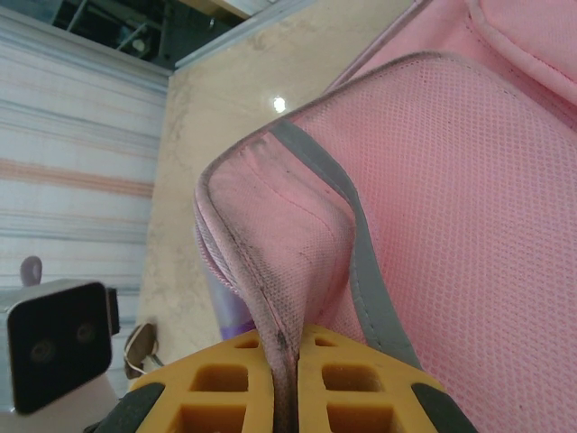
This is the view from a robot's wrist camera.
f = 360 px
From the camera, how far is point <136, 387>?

That's 6.3 centimetres.

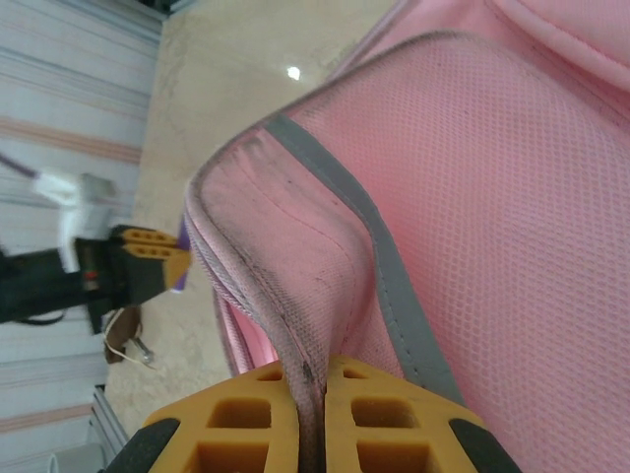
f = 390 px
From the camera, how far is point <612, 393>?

That's 12.7 centimetres.

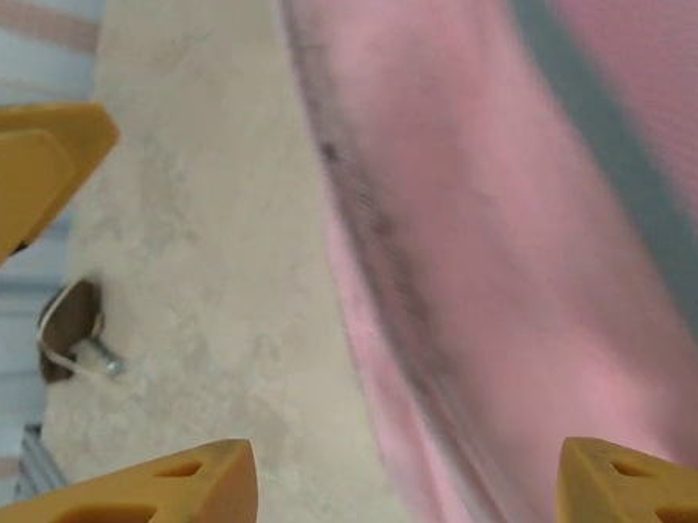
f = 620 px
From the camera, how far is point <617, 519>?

That's 6.7 centimetres.

